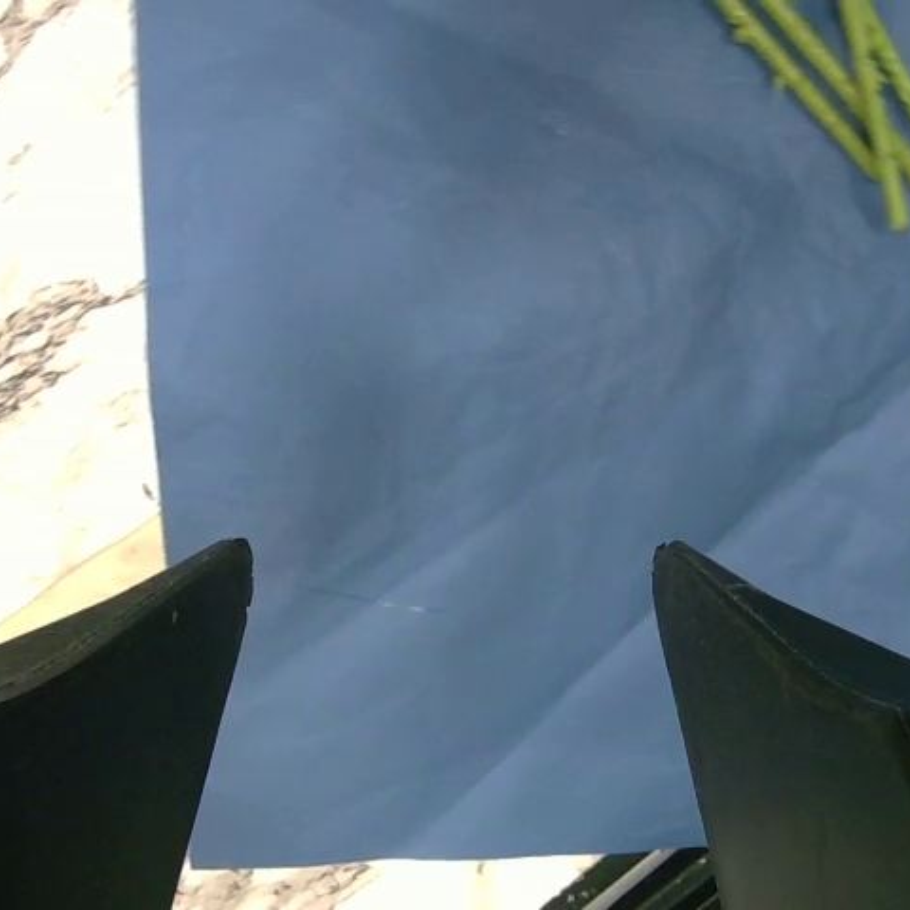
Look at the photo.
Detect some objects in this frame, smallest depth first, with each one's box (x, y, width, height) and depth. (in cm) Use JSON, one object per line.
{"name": "green stick", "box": [717, 0, 161, 178], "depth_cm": 20.4}
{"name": "green stick", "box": [840, 0, 70, 231], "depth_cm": 20.8}

